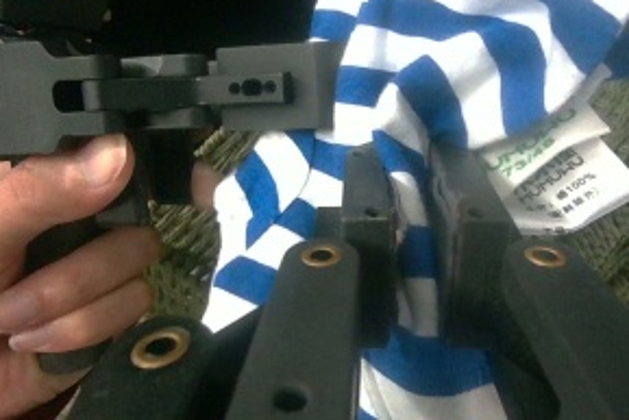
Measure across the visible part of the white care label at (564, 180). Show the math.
Real size ≈ 2.2 cm
Opposite edges: (535, 129), (587, 222)
Size in the image = √((587 − 535)² + (222 − 129)²) = 107 px
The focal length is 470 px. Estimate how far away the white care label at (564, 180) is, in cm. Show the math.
Depth = focal length × real size / size in the image = 470 × 2.2 / 107 = 9.7 cm
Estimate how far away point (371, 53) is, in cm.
9.9
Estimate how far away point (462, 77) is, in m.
0.093
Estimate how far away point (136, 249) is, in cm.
15.9
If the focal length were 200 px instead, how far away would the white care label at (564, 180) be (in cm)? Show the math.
Depth = focal length × real size / size in the image = 200 × 2.2 / 107 = 4.1 cm
